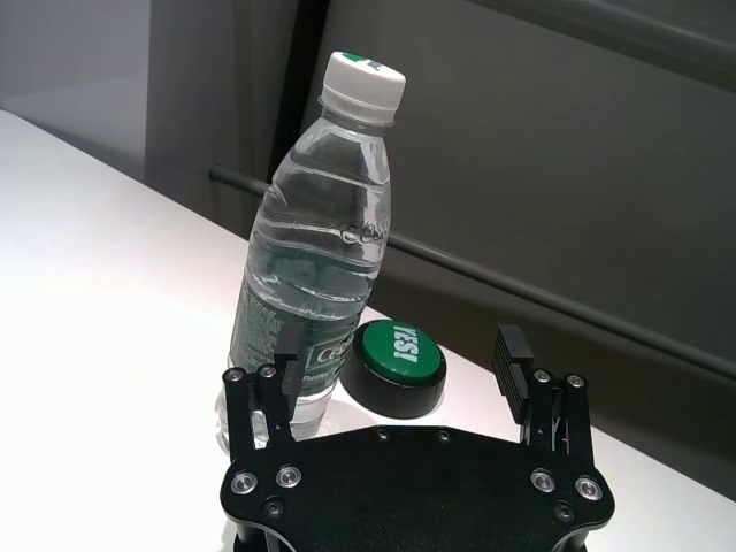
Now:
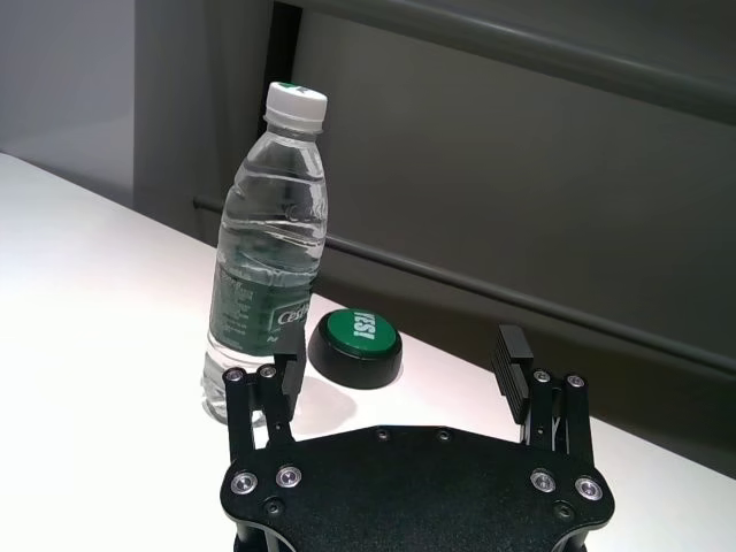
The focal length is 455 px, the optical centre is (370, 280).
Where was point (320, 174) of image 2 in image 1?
[385, 178]
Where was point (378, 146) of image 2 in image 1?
[413, 123]
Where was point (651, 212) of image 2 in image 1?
[709, 215]
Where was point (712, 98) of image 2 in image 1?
out of view
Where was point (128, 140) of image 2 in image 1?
[140, 104]
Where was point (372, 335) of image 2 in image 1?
[414, 357]
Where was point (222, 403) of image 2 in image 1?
hidden
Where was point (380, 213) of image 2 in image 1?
[408, 196]
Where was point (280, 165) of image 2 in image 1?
[336, 161]
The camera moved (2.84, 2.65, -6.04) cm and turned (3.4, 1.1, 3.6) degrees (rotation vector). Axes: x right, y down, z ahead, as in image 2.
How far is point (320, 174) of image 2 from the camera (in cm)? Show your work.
Match in image 1: (385, 178)
Lens distortion: small
Corrected for the turn = (385, 178) rotated by (-3.4, -1.1, -3.6) degrees = (371, 206)
Parallax in x = 371 − 320 = 51 px
Pixels from centre = 371 − 370 = 1 px
Depth = (focal length × move right − pixels from centre × move ahead) / parallax = (455 × 2.84 − 1 × (-6.04)) / 51 = (1292.2 − (-6.04)) / 51 = 1298.24 / 51 = 25.5 cm
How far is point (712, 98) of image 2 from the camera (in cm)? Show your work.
Match in image 1: out of view, so can't triangulate
Depth by eye ≈ 54.6 cm
